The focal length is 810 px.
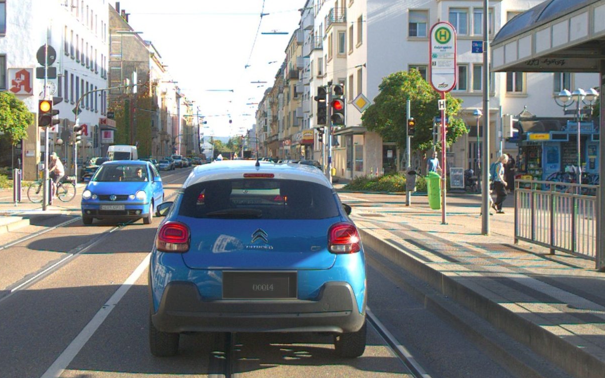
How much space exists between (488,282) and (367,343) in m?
2.34

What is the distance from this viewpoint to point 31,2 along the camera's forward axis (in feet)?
156

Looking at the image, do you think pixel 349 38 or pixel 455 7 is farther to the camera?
pixel 349 38

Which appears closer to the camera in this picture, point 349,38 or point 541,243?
point 541,243

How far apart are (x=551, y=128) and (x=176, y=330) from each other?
37938 mm

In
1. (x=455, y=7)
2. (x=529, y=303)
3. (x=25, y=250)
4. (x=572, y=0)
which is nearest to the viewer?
(x=529, y=303)

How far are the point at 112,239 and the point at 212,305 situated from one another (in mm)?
9992

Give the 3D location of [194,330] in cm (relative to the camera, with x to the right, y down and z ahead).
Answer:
(-78, 97, 582)

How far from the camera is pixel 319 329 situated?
19.2 ft

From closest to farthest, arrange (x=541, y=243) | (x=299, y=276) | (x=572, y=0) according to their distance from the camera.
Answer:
(x=299, y=276)
(x=572, y=0)
(x=541, y=243)

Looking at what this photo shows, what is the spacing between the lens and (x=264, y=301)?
231 inches

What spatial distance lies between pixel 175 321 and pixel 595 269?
18.4ft

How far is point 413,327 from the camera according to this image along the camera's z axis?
766cm

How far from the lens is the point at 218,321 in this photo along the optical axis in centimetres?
578

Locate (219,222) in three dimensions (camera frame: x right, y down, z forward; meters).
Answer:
(-0.61, 0.24, 5.91)

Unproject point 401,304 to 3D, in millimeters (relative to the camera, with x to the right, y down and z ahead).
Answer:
(1065, 1184, 8829)

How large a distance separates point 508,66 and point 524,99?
141ft

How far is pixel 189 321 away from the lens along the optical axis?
592cm

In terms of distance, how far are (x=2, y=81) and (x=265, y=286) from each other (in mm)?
51914

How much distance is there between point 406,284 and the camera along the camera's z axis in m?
9.78

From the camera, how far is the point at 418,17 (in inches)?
1963

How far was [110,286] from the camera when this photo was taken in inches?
378

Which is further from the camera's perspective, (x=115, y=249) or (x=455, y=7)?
(x=455, y=7)
